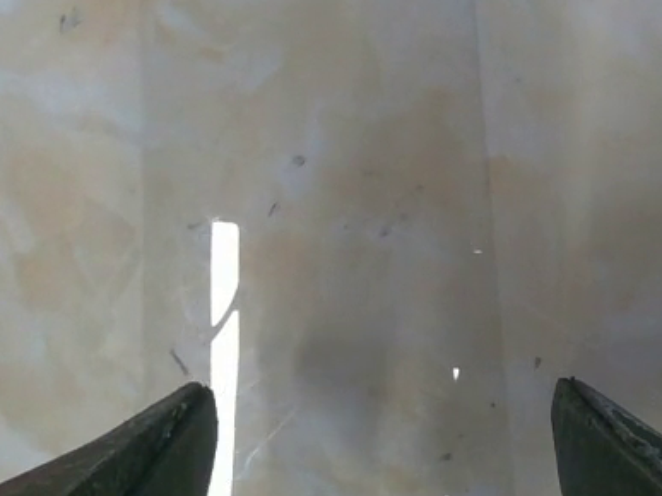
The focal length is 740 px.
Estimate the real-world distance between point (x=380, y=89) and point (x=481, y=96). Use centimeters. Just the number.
2.1

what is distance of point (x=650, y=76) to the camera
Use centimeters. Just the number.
13.6

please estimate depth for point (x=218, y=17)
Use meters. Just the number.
0.168

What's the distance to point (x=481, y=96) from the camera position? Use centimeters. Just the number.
14.8

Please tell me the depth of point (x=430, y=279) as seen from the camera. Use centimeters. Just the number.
15.4

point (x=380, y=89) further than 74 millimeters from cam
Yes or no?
yes

